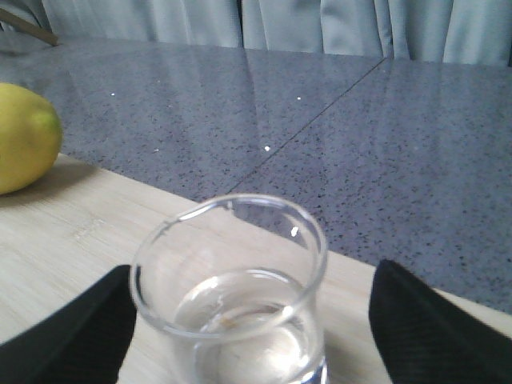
**Question:** Distance and direction, both horizontal and vertical, from the gripper's aim to the lemon (centimeters)? Reply in plain English.
**Answer:** Needs 12.8 centimeters left and 2.1 centimeters up to point at the lemon.

**Question:** What's the distance from the claw tips to the wooden board near 78,223 (centimeters)? Reply in plain English.
**Answer:** Approximately 13.8 centimeters.

**Question:** What is the depth gap between the gripper fingertips and the lemon, along the approach direction only (centimeters)? Reply in plain English.
**Answer:** Looks like 12.3 centimeters.

